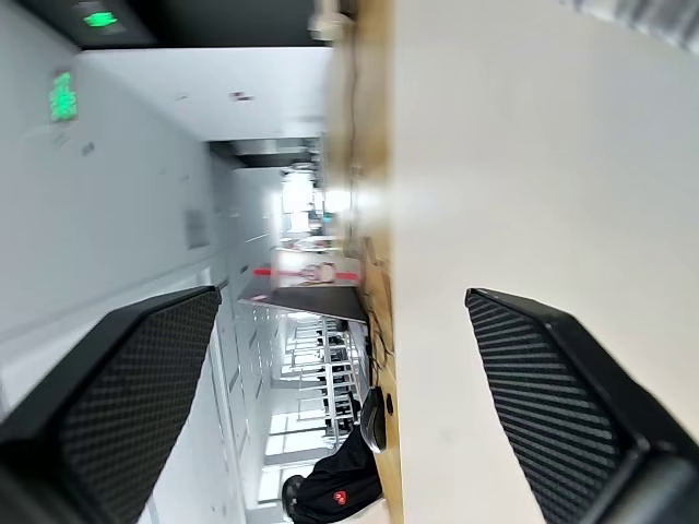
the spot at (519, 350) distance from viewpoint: 7.3 centimeters
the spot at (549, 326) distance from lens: 6.5 centimeters
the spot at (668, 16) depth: 8.5 centimeters
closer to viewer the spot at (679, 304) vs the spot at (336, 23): The spot at (679, 304)
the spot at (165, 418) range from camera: 7.0 centimeters
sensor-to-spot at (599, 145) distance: 11.2 centimeters
